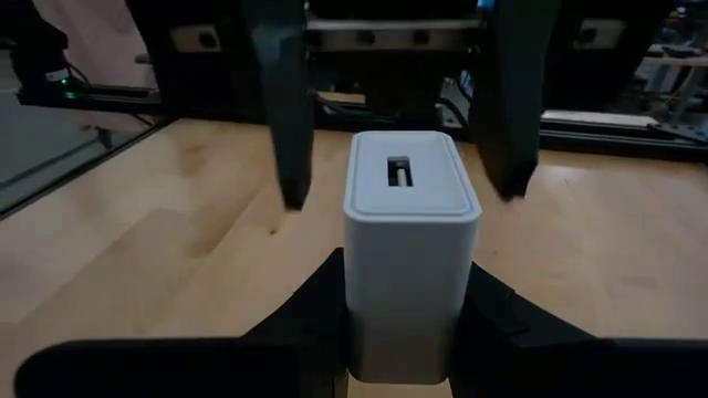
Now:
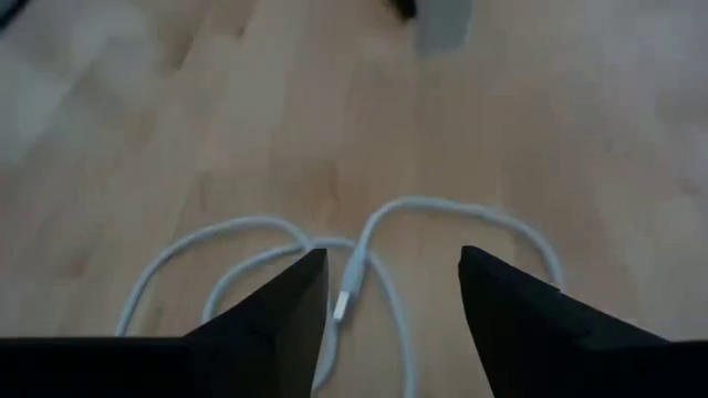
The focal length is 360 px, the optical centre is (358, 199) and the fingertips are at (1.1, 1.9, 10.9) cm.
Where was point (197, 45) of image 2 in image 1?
[232, 232]
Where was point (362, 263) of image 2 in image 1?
out of view
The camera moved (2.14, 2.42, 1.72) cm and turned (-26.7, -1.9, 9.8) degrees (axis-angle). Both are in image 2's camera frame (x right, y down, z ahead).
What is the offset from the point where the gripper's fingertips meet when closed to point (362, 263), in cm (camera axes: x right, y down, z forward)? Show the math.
In image 1: out of view, so can't triangulate
Depth by eye ≈ 16.5 cm
Right of the camera = (x - centre x) · depth / focal length = (362 - 358) · 16.5 / 360 = 0.2 cm
Down from the camera = (y - centre y) · depth / focal length = (263 - 199) · 16.5 / 360 = 2.9 cm
Offset = (right, down, depth) - fingertips = (0.2, 2.9, 16.5) - (1.1, 1.9, 10.9) = (-0.9, 1.0, 5.6) cm
Is that point where the fingertips would close? no
